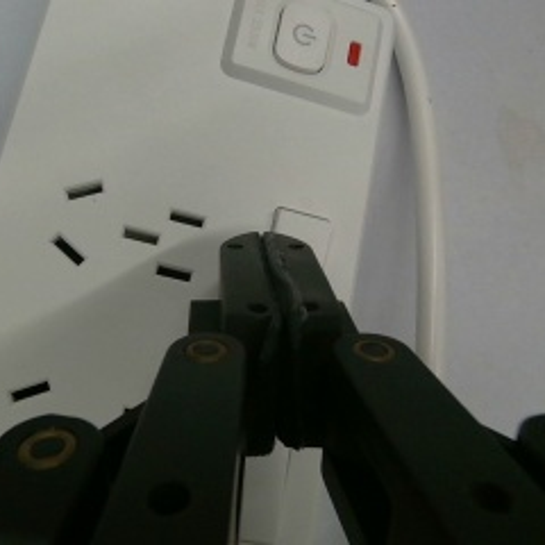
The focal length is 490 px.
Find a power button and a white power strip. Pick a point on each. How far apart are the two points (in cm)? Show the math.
Power button: at (305, 23), depth: about 12.3 cm
White power strip: at (189, 141), depth: about 11.6 cm
Gap across the image: about 4.3 cm
Depth gap = 12.3 - 11.6 = 0.7 cm
Straight-line distance = sqrt(gap across the image^2 + depth gap^2) = sqrt(4.3^2 + 0.7^2) = 4.4 cm
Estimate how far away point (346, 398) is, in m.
0.07
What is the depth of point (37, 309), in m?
0.10
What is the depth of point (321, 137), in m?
0.12
